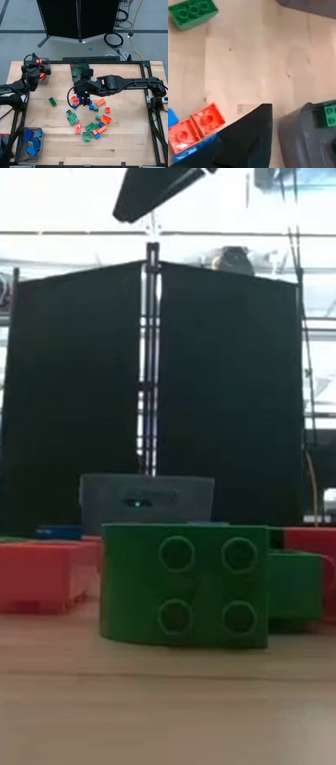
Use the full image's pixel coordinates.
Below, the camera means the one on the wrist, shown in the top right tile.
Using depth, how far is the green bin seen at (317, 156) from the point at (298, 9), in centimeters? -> I'd say 25.7 centimeters.
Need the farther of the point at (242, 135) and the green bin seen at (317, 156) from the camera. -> It's the green bin seen at (317, 156).
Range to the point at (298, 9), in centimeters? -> The depth is 47.5 centimeters.
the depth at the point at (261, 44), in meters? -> Estimated at 0.434 meters.
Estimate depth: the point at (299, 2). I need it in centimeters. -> About 45.4 centimeters.
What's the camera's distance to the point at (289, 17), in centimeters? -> Roughly 46.9 centimeters from the viewpoint.
